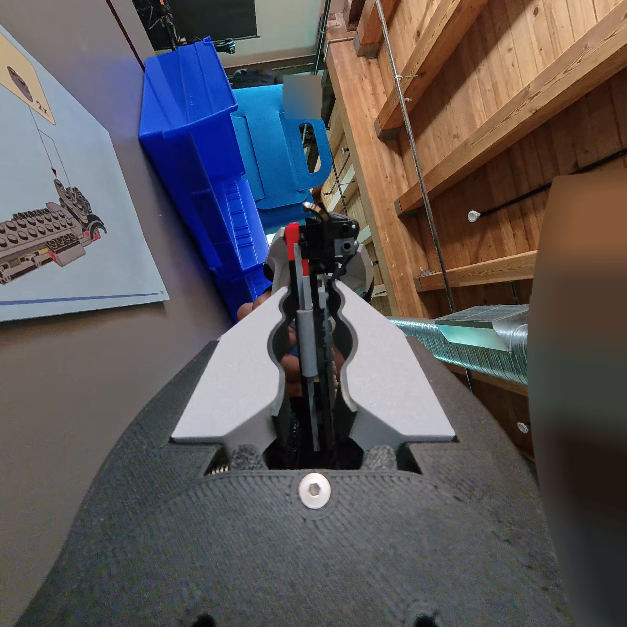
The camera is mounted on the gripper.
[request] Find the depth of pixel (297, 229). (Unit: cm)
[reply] 12.0 centimetres or so.
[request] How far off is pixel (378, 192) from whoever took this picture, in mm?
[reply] Depth: 4064 millimetres.
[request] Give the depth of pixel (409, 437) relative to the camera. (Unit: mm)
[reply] Estimated at 64 millimetres.
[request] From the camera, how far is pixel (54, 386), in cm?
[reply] Approximately 9.0 centimetres.
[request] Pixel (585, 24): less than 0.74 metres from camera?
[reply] no
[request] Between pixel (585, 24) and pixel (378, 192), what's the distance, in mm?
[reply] About 2429 millimetres apart.
